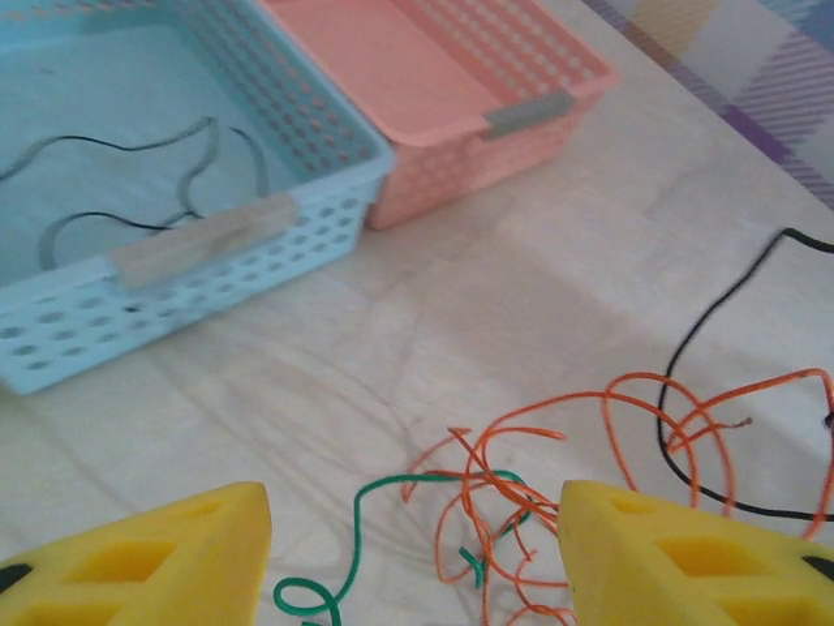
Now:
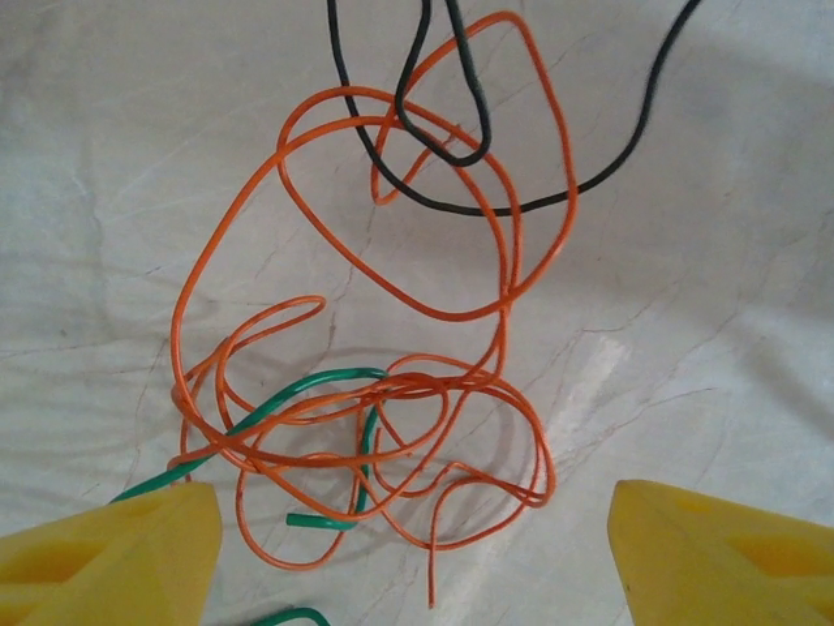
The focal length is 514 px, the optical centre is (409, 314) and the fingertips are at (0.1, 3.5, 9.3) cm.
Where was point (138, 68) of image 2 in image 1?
[459, 296]
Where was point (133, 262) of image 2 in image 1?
[421, 372]
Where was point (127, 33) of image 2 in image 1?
[461, 281]
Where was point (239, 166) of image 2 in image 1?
[485, 356]
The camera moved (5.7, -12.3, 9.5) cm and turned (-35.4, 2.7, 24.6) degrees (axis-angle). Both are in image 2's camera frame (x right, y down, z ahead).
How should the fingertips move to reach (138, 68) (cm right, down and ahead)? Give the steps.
Match in image 1: (459, 296)
Lens distortion: small
Without the rotation = (459, 296) rotated by (35.4, -2.7, -24.6) degrees = (348, -87)
Parallax in x = 348 - 138 = 210 px
Pixels from centre = 348 - 409 = -61 px
Depth = (focal length * move right - pixels from centre * move ahead) / parallax = (514 * 5.7 - (-61) * 9.5) / 210 = (2929.8 - (-579.5)) / 210 = 3509.3 / 210 = 16.7 cm
Right of the camera = (x - centre x) * depth / focal length = (138 - 409) * 16.7 / 514 = -8.8 cm
Down from the camera = (y - centre y) * depth / focal length = (68 - 314) * 16.7 / 514 = -8.0 cm
Offset = (right, down, depth) - fingertips = (-8.8, -8.0, 16.7) - (0.1, 3.5, 9.3) = (-8.9, -11.5, 7.4) cm
If I closed now, would that point be between the fingertips? no
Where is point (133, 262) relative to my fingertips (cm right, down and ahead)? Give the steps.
Match in image 1: (421, 372)
Lens distortion: small
Without the rotation = (421, 372) rotated by (35.4, -2.7, -24.6) degrees = (347, 34)
Parallax in y = 34 - 262 = -228 px
Pixels from centre = 34 - 314 = -280 px
Depth = (focal length * move down - pixels from centre * move ahead) / parallax = (514 * (-12.3) - (-280) * 9.5) / (-228) = (-6322.2 - (-2660)) / (-228) = -3662.2 / (-228) = 16.1 cm
Right of the camera = (x - centre x) * depth / focal length = (133 - 409) * 16.1 / 514 = -8.6 cm
Down from the camera = (y - centre y) * depth / focal length = (262 - 314) * 16.1 / 514 = -1.6 cm
Offset = (right, down, depth) - fingertips = (-8.6, -1.6, 16.1) - (0.1, 3.5, 9.3) = (-8.7, -5.1, 6.8) cm
If I closed now, would that point be between the fingertips? no
